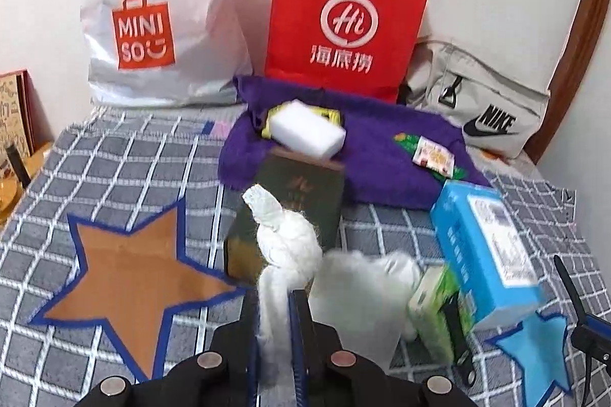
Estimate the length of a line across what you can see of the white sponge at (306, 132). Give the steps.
Real size ~ 8.6 cm
Edge pixels: (276, 113), (338, 152)
Apparent size = sqrt((338 - 276)**2 + (152 - 113)**2) = 73 px
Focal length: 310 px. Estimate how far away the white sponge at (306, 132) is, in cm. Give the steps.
Distance from the camera = focal length * real size / apparent size = 310 * 8.6 / 73 = 36.5 cm
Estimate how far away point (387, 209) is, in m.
0.346
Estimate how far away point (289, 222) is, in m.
0.141
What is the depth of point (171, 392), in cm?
6.1
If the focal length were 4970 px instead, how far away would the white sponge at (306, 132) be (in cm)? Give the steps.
Distance from the camera = focal length * real size / apparent size = 4970 * 8.6 / 73 = 585.5 cm
